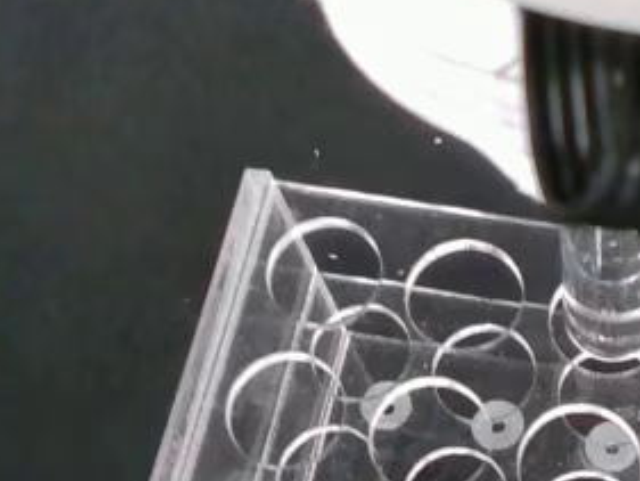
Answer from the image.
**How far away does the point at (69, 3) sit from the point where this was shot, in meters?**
0.354m.

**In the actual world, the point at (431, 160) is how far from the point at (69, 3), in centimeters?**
10.1cm.

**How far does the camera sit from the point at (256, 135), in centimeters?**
32.8cm.

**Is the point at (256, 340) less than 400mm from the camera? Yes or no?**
Yes.

